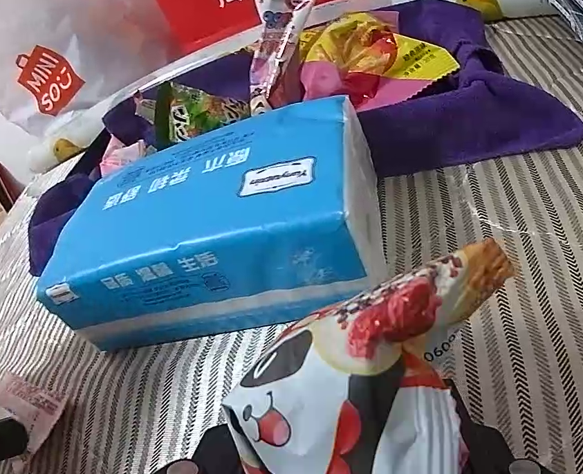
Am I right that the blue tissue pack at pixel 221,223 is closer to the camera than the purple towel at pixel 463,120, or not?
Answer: Yep
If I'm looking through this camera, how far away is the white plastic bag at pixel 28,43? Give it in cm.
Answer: Around 40.5cm
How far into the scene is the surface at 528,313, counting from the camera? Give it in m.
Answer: Around 0.135m
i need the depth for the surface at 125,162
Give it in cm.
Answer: Around 28.5cm
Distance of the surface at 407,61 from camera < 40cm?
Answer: Yep
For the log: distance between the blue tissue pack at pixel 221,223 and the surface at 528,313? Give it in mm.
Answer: Around 114mm
